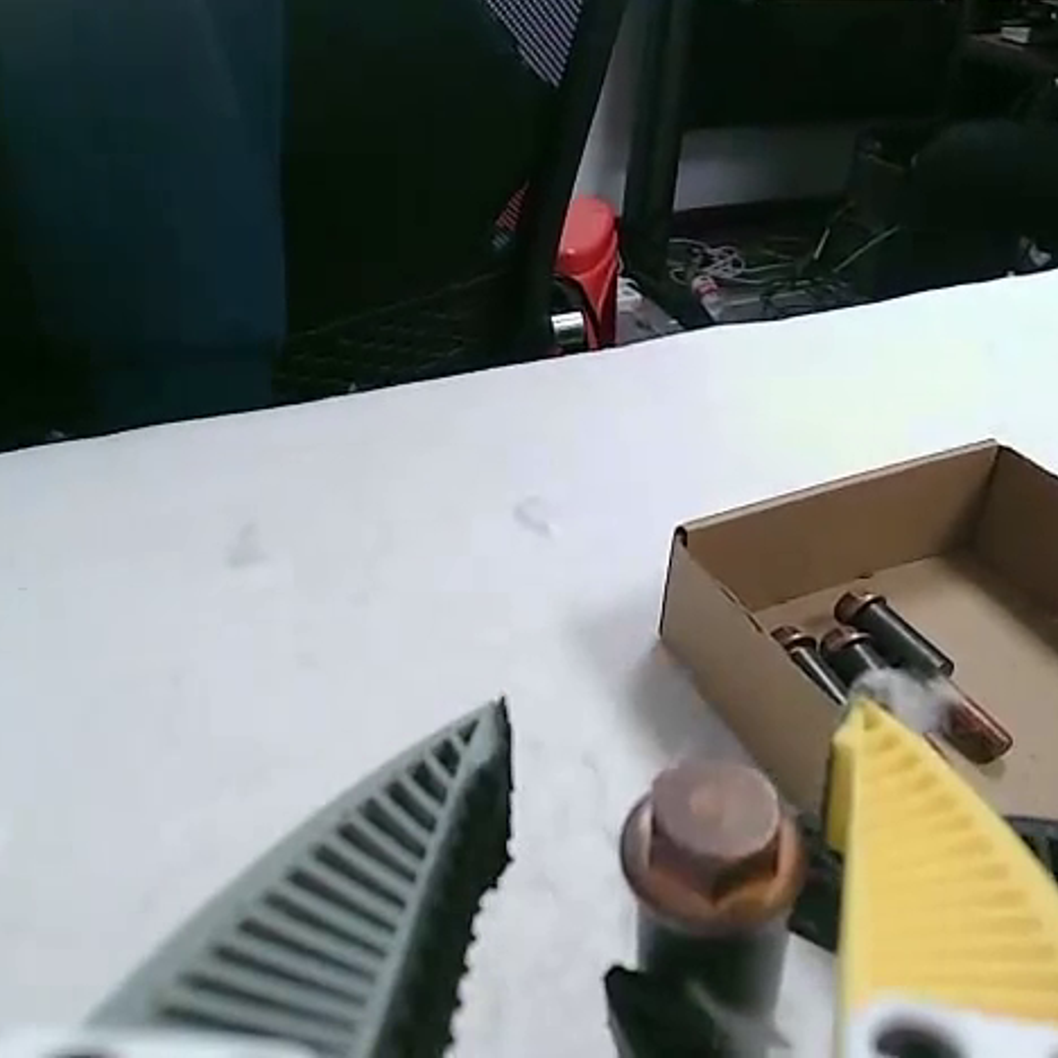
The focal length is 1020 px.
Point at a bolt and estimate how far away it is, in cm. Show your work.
Pixel: (717, 810)
Edges: (712, 898), (718, 762)
Span in the image = √((718 - 712)² + (898 - 762)²) = 136 px
Physical span ≈ 1.6 cm
Distance = focal length · physical span / span in the image = 1020 · 1.6 / 136 = 12.0 cm
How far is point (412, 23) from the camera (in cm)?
54.6
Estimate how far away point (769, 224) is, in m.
2.742
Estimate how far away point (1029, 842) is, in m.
0.125
